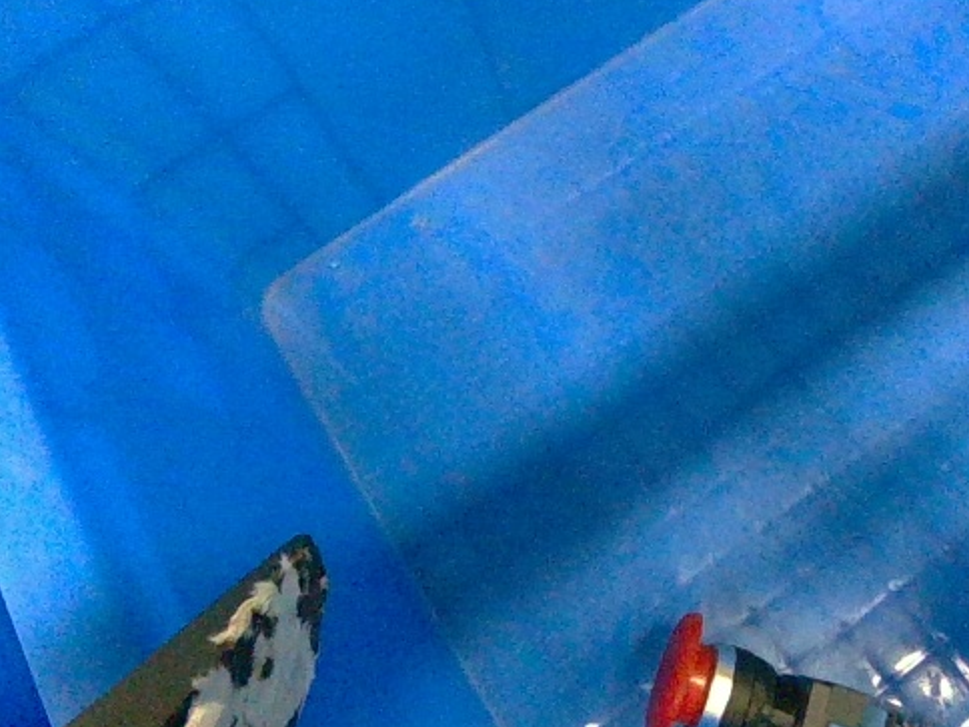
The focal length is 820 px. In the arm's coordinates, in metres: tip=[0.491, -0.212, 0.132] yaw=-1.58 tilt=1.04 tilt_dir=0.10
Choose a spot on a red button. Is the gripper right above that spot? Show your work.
Red button: at (687, 663)
Going straight down, the gripper lands at: (728, 702)
Error right in the image ≈ -0.010 m
Error up in the image ≈ 0.010 m
Image right, in the arm's axes = (cos(yaw), sin(yaw)) = (cos(-1.58), sin(-1.58)) = (-0.009, -1.000)
Image up, in the arm's axes = (-sin(yaw), cos(yaw)) = (1.000, -0.009)
Move = error right × image right + error up × image up = -0.010 × (-0.009, -1.000) + 0.010 × (1.000, -0.009) = (0.010, 0.010) m
New position = tip + move = (0.491, -0.212) + (0.010, 0.010) = (0.501, -0.202) m
Length of the move = √(0.010² + 0.010²) = 0.014 m
Lined up (within 0.02 m)? 0.014 < 0.02, so yes
